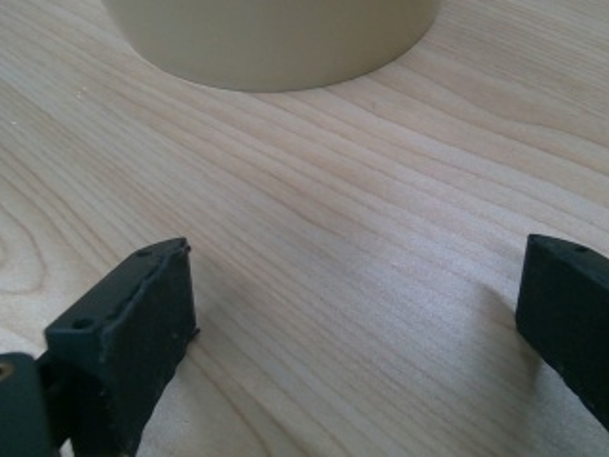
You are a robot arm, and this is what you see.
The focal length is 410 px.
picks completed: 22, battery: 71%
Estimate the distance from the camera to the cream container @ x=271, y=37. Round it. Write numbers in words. Twelve centimetres
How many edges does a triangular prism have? Nine edges
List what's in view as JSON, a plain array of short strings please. ["beige rounded object", "light wood-grain surface", "left black gripper finger", "right black gripper finger"]
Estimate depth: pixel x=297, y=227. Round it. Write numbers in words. Eleven centimetres
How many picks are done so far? 22 picks are completed so far.
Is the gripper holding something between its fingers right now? No, there's only bare surface between the fingers.
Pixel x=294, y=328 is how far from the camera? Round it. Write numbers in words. Ten centimetres
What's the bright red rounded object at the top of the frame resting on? The rounded object at the top is beige rather than red, and it's resting on a light wood-grain surface.
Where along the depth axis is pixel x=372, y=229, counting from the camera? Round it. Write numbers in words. Eleven centimetres
